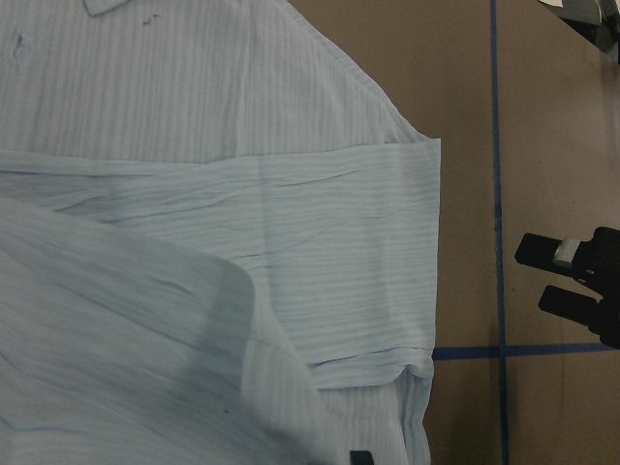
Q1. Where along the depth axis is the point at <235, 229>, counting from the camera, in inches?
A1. 10 inches.

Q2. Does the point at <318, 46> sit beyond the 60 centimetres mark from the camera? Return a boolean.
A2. False

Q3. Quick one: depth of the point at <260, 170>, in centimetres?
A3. 28 centimetres.

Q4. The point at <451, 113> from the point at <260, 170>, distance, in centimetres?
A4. 22 centimetres.

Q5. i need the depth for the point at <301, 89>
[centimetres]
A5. 31 centimetres.

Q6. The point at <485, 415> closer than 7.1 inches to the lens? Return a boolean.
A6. False

